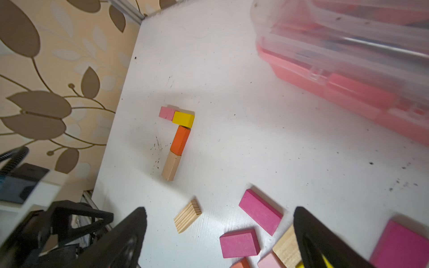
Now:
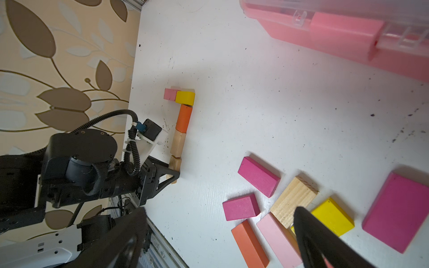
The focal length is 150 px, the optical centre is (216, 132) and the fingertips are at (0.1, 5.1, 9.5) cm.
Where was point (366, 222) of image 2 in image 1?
out of view
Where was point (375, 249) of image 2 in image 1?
out of view
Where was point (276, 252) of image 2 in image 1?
out of view
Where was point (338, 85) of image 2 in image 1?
[339, 131]
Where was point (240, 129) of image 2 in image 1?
[242, 160]
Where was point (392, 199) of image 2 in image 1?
[394, 248]
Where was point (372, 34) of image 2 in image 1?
[384, 102]
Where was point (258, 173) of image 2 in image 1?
[260, 209]
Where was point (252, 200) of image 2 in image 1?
[253, 236]
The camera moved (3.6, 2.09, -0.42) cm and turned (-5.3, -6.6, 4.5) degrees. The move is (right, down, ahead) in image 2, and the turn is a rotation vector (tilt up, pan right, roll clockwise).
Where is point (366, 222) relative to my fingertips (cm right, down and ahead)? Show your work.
Match in image 1: out of view, so can't triangulate
Estimated depth ~ 15.1 cm
Right of the camera ~ 15.1 cm
Down from the camera ~ 8.6 cm
From the fingertips = (right, down, depth) - fingertips = (15.1, 8.6, 15.1) - (0.1, 5.1, 9.5) = (15.0, 3.5, 5.6) cm
If I closed now, would that point be between the fingertips? no
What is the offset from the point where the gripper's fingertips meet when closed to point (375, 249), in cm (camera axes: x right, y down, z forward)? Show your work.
Match in image 1: out of view, so can't triangulate
Estimated depth ~ 15.4 cm
Right of the camera ~ 16.3 cm
Down from the camera ~ 11.3 cm
From the fingertips = (right, down, depth) - fingertips = (16.3, 11.3, 15.4) - (0.1, 5.1, 9.5) = (16.2, 6.2, 5.9) cm
If I closed now, would that point be between the fingertips? no
